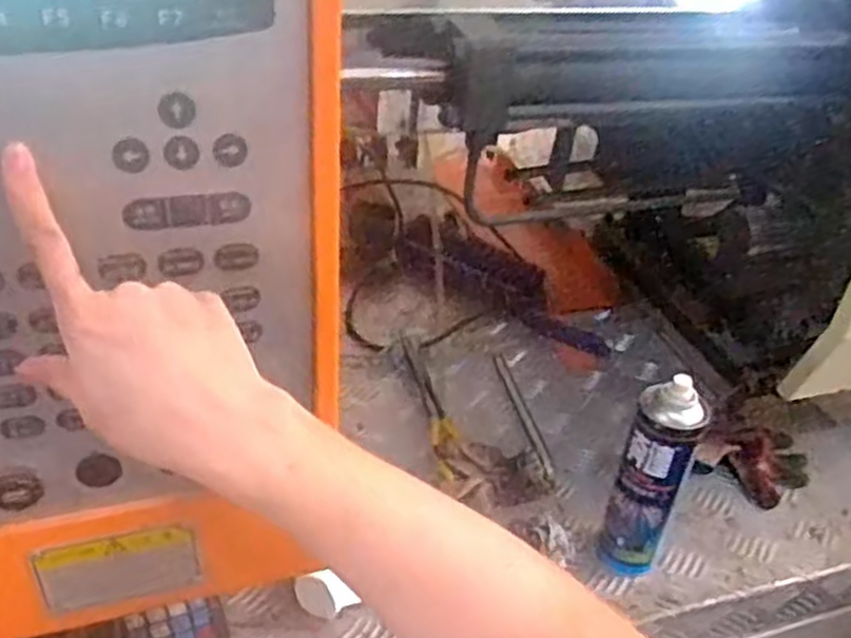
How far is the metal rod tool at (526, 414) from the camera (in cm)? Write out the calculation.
Opposite edges: (495, 354), (555, 486)
Physical span across the view ~ 18.1 cm
Apparent span = sqrt((555 - 495)**2 + (486 - 354)**2) = 145 px
Focal length ~ 840 px
Depth = focal length * physical span / apparent span = 840 * 18.1 / 145 = 104.9 cm
